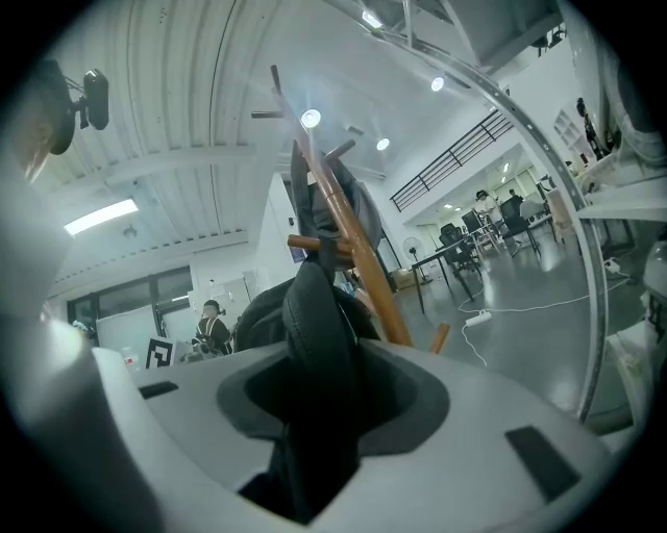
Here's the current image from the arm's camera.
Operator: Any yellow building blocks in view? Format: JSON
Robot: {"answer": false}
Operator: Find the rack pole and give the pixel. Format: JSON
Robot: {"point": [359, 265]}
